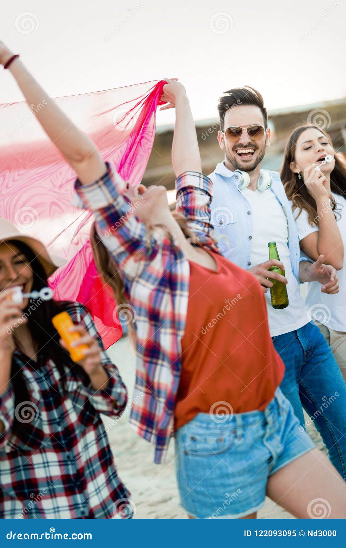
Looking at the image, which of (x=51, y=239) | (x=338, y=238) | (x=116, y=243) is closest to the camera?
(x=116, y=243)

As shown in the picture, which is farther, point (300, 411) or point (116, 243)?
point (300, 411)

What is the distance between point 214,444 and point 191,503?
0.83 ft

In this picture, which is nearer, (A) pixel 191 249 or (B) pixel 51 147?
(A) pixel 191 249

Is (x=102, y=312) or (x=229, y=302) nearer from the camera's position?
(x=229, y=302)

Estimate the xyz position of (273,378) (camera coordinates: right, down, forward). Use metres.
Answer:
(0.38, 0.40, 1.78)

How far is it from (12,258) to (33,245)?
0.10m

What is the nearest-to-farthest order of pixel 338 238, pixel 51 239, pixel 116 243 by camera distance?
1. pixel 116 243
2. pixel 51 239
3. pixel 338 238

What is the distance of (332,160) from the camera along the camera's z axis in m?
2.93

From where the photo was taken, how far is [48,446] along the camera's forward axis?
174 cm

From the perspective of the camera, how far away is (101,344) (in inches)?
74.2

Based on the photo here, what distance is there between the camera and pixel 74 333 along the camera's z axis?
1739mm

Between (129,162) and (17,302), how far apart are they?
1.10 m

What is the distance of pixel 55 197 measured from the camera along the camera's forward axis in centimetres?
234

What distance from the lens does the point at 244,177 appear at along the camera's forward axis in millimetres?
2604

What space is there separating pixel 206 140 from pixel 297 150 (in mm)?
6562

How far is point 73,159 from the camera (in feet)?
5.13

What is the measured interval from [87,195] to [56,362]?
2.17 feet

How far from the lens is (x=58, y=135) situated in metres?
1.55

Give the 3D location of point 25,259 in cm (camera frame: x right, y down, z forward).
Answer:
(-58, -6, 182)

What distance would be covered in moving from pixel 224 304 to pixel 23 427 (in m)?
0.88

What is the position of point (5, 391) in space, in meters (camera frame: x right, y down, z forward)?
(-0.59, 0.42, 1.64)

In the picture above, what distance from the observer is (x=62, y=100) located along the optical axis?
2521 mm
